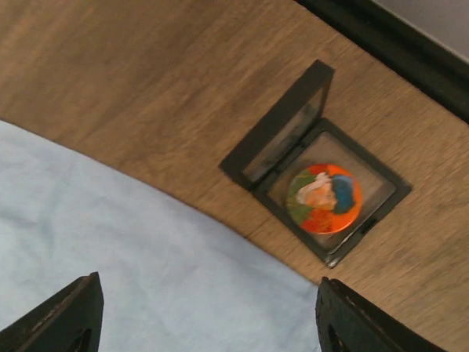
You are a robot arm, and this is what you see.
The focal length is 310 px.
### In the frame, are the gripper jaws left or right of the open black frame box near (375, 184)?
left

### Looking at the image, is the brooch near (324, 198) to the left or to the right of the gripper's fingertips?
right

